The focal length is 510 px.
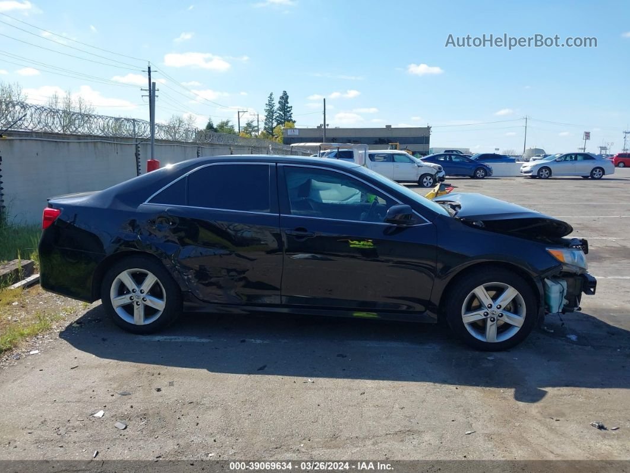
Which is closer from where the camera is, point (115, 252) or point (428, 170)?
point (115, 252)

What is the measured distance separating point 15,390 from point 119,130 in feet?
37.8

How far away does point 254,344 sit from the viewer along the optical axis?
15.3 ft

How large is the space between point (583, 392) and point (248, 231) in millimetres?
2984

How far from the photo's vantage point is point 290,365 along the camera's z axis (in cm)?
424

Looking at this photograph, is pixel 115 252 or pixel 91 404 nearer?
pixel 91 404

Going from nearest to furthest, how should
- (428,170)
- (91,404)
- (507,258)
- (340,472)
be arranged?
1. (340,472)
2. (91,404)
3. (507,258)
4. (428,170)

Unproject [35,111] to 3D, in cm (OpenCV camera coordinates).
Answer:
(-542, -242, 996)

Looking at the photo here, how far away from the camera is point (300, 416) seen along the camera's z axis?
345cm

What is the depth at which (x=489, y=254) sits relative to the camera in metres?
4.40

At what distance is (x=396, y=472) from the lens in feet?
9.47

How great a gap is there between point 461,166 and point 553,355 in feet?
88.2

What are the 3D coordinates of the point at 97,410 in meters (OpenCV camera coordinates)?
(-1.49, 1.19, 3.51)

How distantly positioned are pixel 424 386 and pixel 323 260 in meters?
1.35

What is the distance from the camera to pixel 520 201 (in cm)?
1684

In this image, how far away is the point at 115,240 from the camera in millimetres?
4730

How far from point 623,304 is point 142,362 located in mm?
5322

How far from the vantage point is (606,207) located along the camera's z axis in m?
15.3

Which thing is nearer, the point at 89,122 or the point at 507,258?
the point at 507,258

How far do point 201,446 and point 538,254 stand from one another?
3.16 meters

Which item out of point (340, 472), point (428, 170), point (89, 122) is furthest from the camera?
point (428, 170)

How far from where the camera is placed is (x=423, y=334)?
4.96 meters

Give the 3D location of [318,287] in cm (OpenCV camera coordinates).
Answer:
(3, 45, 457)
